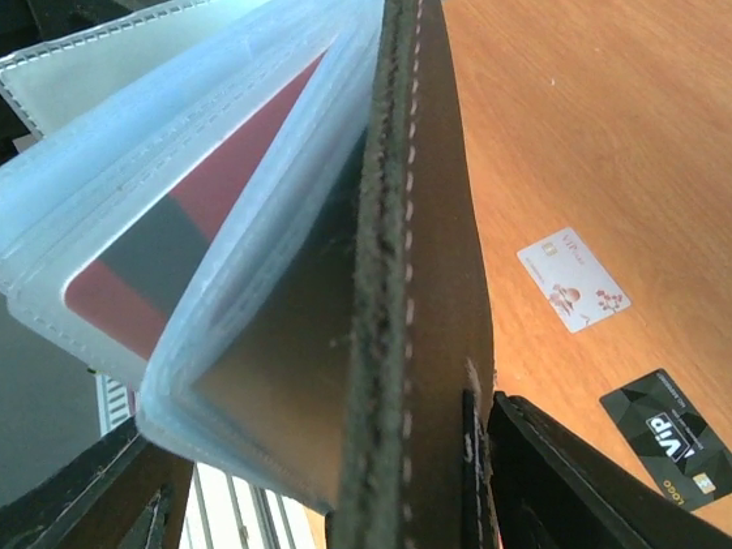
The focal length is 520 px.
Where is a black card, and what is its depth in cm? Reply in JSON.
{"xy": [686, 459], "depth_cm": 34.9}
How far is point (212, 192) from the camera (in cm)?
6.3
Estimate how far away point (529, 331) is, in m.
0.423
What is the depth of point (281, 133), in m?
0.066
